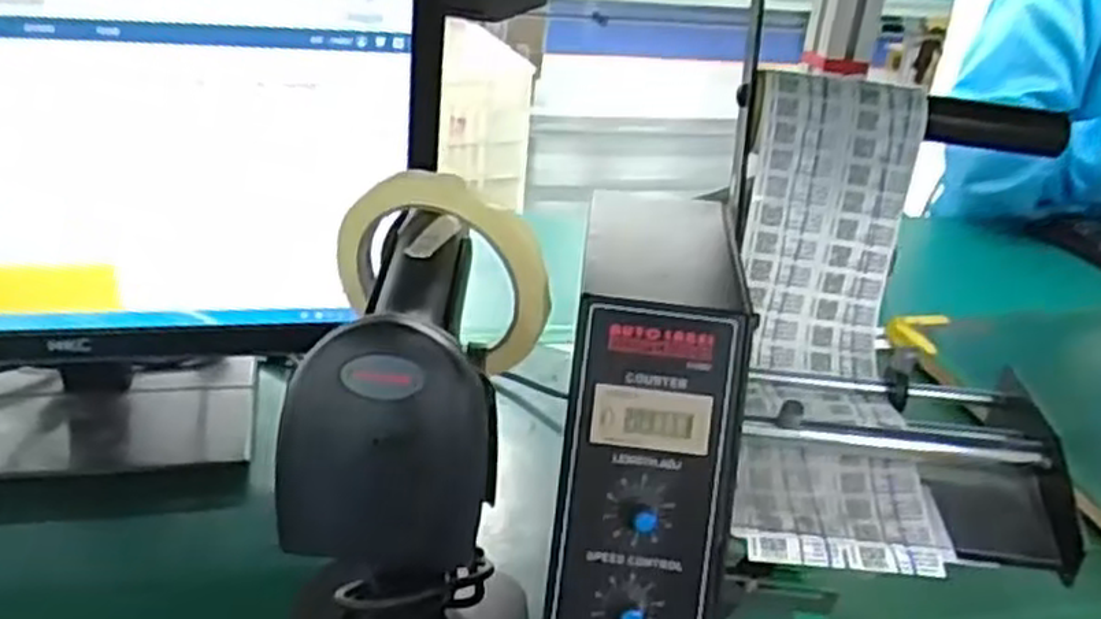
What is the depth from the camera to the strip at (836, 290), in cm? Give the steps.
Edge pixels: (858, 77), (842, 569)
True size across the line of sight ≈ 23.7 cm
Apparent size = √((858 − 842)² + (569 − 77)²) = 492 px
Focal length ≈ 970 px
Depth = focal length × true size / apparent size = 970 × 23.7 / 492 = 46.7 cm
